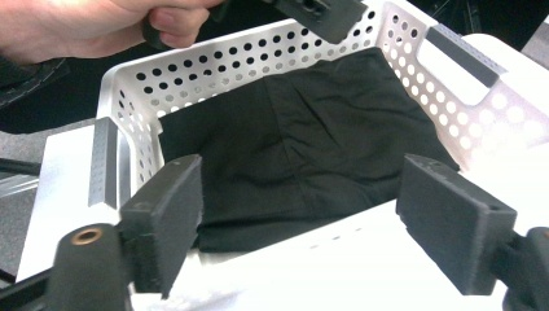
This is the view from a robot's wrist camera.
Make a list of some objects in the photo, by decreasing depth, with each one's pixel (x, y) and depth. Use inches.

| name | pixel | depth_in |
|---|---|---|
| black folded cloth | [285, 156] | 10.0 |
| white plastic basket | [479, 106] | 8.6 |

